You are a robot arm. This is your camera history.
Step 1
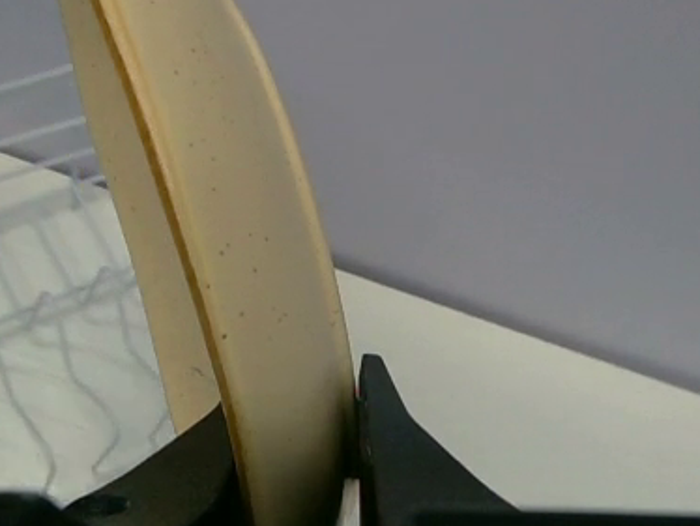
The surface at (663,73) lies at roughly 12 inches from the camera.
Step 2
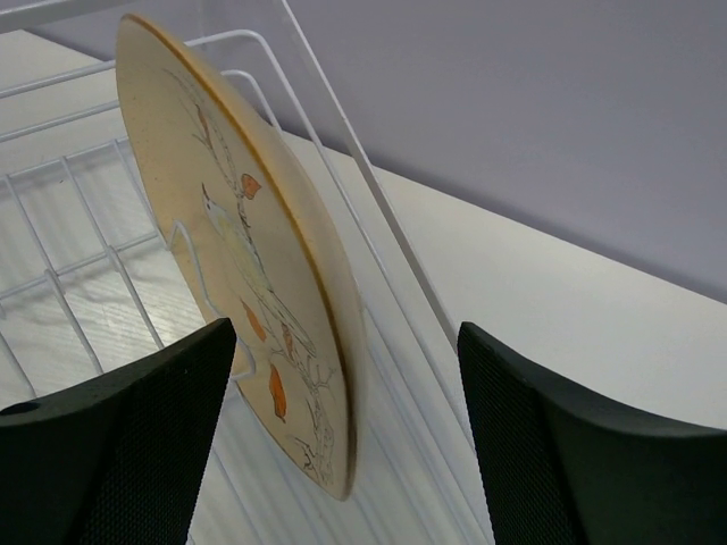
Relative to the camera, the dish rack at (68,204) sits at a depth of 11 inches.
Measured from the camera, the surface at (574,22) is 7 inches away.
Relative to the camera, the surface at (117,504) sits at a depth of 3 inches.
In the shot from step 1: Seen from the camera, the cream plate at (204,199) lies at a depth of 4 inches.
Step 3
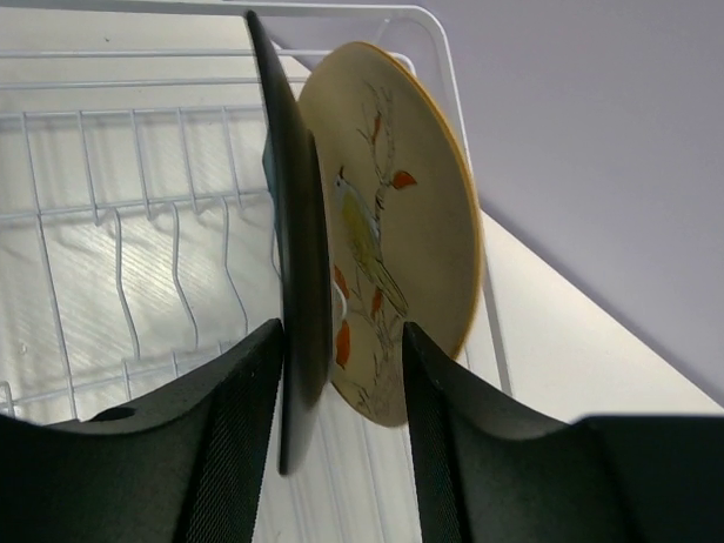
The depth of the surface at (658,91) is 9 inches.
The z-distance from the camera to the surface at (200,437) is 3 inches.
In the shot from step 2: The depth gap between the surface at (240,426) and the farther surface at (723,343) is 5 inches.
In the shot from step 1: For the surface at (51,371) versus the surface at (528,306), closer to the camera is the surface at (51,371).
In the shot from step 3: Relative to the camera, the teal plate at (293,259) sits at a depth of 5 inches.
